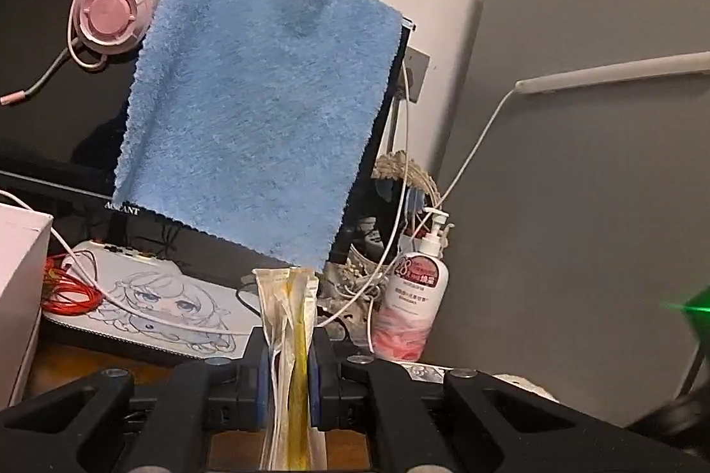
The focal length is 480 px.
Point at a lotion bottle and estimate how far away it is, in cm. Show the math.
Location: (417, 283)
Edge pixels: (390, 276), (443, 294)
Apparent size = sqrt((443 - 390)^2 + (294 - 276)^2) = 56 px
Real size: about 6.9 cm
Depth = focal length * real size / apparent size = 480 * 6.9 / 56 = 59.1 cm
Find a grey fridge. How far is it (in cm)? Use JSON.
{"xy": [598, 205], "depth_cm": 42.4}
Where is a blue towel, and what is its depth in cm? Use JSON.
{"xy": [265, 64], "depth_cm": 53.1}
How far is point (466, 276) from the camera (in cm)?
60.5
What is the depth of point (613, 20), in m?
0.420
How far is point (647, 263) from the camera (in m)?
0.355
